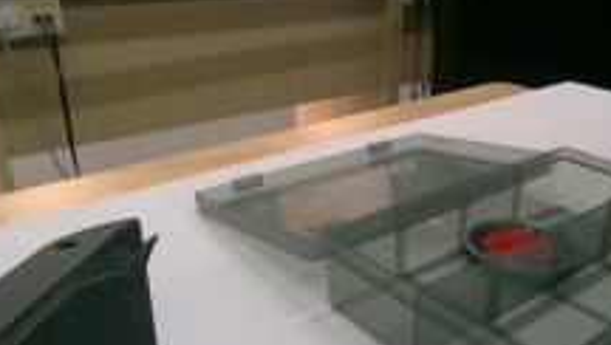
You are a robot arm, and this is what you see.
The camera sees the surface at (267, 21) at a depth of 1670 millimeters.
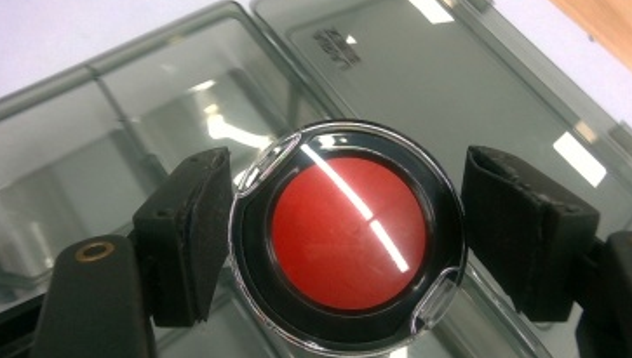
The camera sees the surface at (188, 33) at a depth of 205 millimeters.
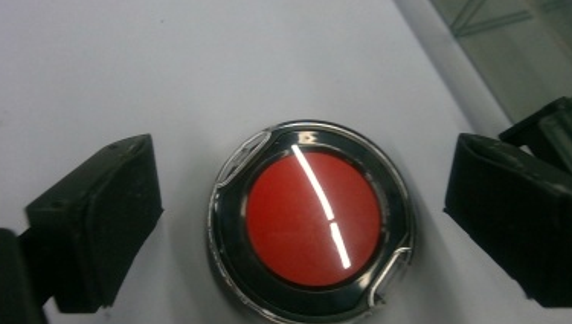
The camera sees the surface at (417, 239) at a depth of 105 millimeters.
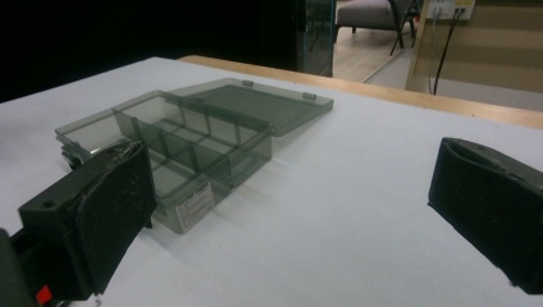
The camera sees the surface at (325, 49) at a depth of 1904 millimeters.
